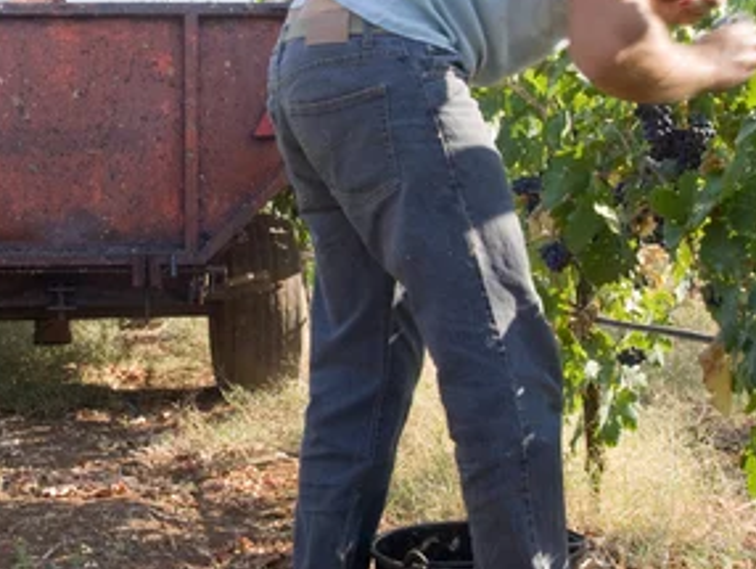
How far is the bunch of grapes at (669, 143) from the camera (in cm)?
351.6
